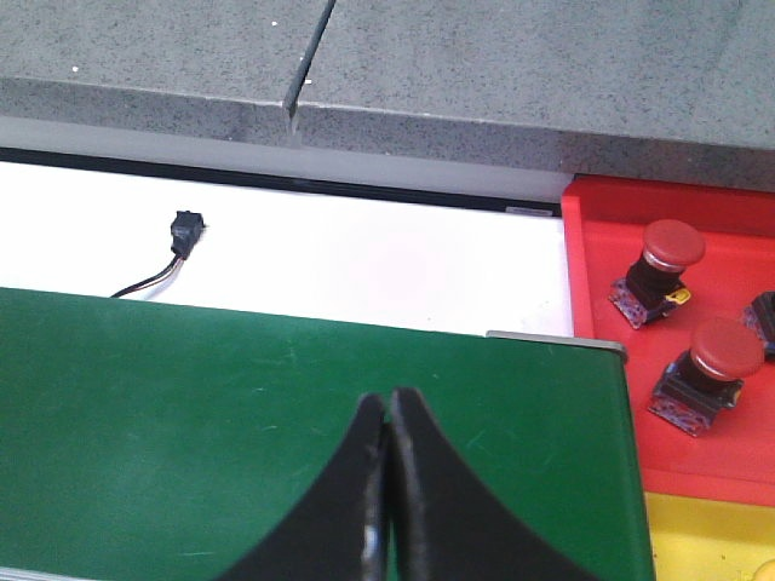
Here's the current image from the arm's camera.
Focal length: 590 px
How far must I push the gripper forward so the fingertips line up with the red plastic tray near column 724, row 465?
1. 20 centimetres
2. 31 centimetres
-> 1
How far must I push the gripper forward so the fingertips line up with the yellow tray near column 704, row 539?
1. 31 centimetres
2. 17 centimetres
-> 2
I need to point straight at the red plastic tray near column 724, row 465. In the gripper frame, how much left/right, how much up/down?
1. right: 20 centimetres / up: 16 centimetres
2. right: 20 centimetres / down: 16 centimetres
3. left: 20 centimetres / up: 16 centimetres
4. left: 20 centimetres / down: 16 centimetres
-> 2
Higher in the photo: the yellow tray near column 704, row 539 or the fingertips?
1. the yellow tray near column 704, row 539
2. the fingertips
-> 2
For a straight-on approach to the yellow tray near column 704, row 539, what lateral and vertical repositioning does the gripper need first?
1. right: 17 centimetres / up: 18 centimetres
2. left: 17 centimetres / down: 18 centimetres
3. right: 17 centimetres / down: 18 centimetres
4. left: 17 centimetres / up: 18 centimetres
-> 3
